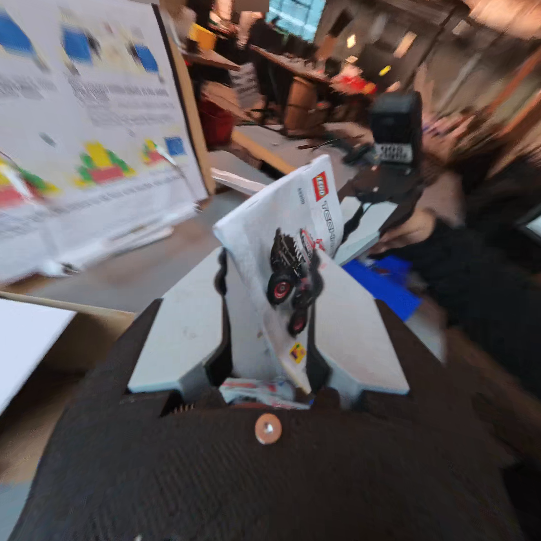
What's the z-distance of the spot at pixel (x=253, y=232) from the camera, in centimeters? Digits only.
15.3
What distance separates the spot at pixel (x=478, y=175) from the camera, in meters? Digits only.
1.986
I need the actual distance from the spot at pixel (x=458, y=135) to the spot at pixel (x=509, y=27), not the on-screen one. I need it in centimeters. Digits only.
259.3
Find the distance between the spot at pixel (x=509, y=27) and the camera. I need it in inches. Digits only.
150.1
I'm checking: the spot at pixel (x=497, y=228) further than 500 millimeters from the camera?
yes
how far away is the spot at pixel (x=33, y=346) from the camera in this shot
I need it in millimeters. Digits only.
129
